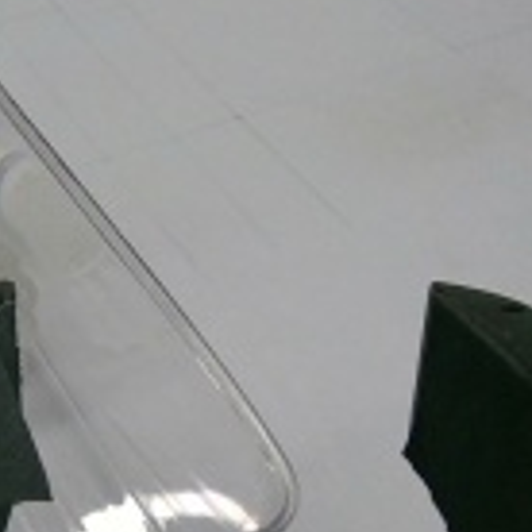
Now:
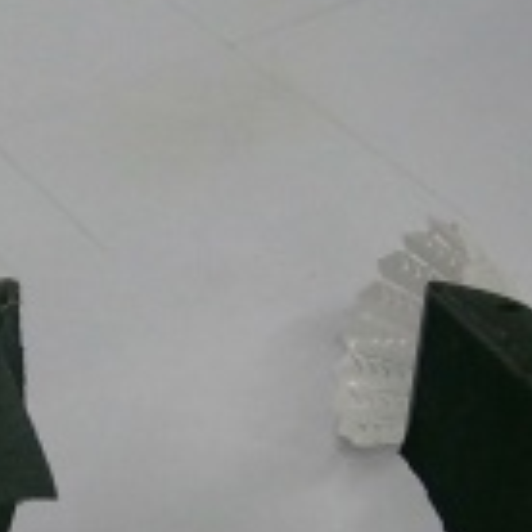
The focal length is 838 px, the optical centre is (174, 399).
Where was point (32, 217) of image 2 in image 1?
[285, 193]
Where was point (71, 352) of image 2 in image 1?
[327, 315]
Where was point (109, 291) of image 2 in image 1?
[358, 264]
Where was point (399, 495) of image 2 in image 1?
out of view
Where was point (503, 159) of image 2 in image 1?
out of view
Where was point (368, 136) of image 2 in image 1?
out of view
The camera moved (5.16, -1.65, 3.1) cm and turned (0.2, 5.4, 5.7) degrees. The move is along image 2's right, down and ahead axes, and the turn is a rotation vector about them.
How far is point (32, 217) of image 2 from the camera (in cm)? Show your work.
Same point in image 1: (285, 193)
Lens distortion: small
Corrected for the turn = (285, 193) rotated by (-0.2, -5.4, -5.7) degrees = (185, 191)
Parallax in x = 185 − 32 = 153 px
Pixels from centre = 185 − 174 = 11 px
Depth = (focal length × move right − pixels from centre × move ahead) ÷ parallax = (838 × 5.16 − 11 × 3.1) ÷ 153 = (4324.08 − 34.1) ÷ 153 = 4289.98 ÷ 153 = 28.0 cm
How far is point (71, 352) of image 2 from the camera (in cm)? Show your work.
Same point in image 1: (327, 315)
Lens distortion: small
Corrected for the turn = (327, 315) rotated by (-0.2, -5.4, -5.7) degrees = (238, 308)
Parallax in x = 238 − 71 = 167 px
Pixels from centre = 238 − 174 = 64 px
Depth = (focal length × move right − pixels from centre × move ahead) ÷ parallax = (838 × 5.16 − 64 × 3.1) ÷ 167 = (4324.08 − 198.4) ÷ 167 = 4125.68 ÷ 167 = 24.7 cm
